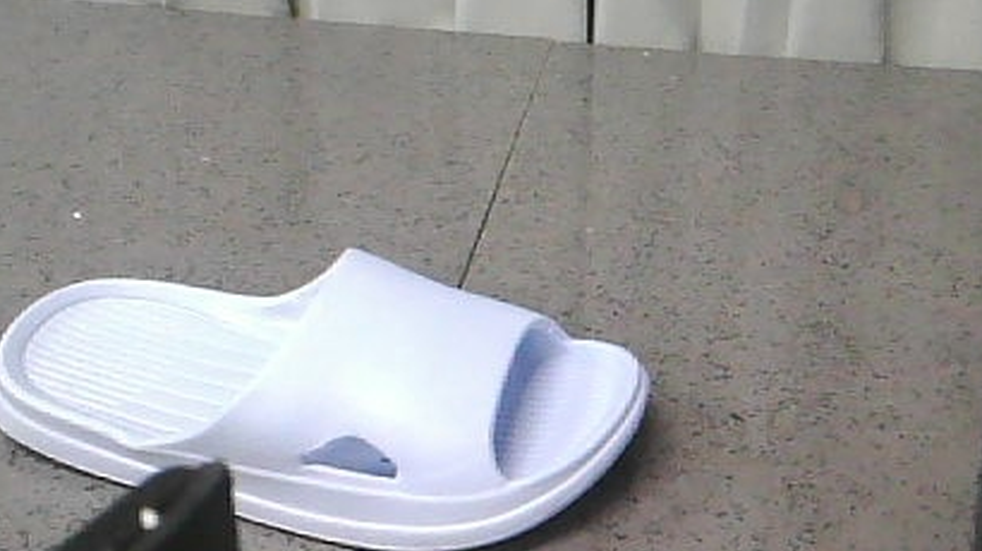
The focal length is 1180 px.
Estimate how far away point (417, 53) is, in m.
0.760
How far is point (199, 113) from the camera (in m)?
0.677
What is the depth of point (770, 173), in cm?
63.2
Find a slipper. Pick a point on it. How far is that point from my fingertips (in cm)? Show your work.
Where the fingertips would meet: at (609, 543), depth ≈ 11.7 cm
Slipper: at (386, 408), depth ≈ 39.6 cm
Forward = object depth − fingertip depth = 39.6 − 11.7 = 27.9 cm
Right of the fingertips ≈ -6.8 cm
Down from the fingertips ≈ 3.1 cm
Total distance = √(forward² + right² + down²) = √(27.9² + (-6.8)² + 3.1²) = 28.9 cm
